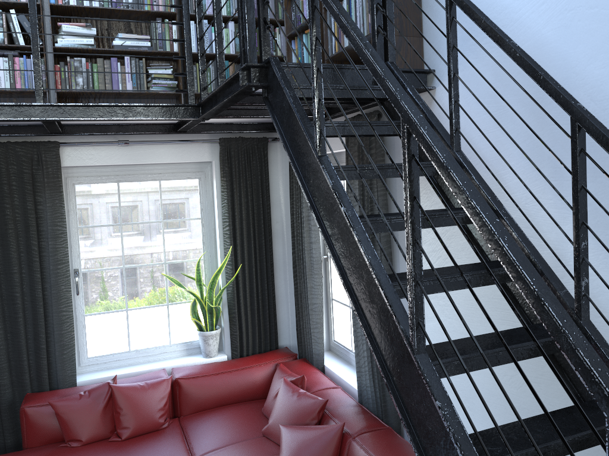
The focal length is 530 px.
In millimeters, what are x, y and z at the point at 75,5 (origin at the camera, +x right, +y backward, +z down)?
(-1571, -3621, -1389)

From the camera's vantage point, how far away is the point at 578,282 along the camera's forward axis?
4.96 ft

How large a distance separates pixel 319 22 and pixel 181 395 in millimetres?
3039

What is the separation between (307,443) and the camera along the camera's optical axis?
116 inches

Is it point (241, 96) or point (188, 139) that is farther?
point (188, 139)

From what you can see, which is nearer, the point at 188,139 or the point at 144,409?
the point at 144,409

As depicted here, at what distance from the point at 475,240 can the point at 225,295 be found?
2.80m

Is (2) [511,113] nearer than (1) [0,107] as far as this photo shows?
Yes

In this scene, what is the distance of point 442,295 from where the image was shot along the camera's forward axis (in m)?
2.63

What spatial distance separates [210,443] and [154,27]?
2902mm

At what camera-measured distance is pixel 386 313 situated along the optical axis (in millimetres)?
1450

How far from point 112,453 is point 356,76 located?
271 cm

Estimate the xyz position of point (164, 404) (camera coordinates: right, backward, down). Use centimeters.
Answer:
(-97, -365, 137)

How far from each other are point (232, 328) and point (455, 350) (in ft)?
10.9

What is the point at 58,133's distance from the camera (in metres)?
3.78

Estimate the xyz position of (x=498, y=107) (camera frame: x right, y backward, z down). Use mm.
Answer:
(803, -2179, -413)

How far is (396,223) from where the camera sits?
1732 mm

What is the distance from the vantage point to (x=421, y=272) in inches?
51.5

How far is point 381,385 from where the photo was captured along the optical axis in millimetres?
3049

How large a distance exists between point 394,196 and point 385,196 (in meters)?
0.06

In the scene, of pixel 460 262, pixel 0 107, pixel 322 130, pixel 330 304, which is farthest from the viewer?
pixel 330 304

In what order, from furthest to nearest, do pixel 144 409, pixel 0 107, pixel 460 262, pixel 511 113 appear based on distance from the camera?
1. pixel 144 409
2. pixel 0 107
3. pixel 460 262
4. pixel 511 113

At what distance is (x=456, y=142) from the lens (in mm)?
1998
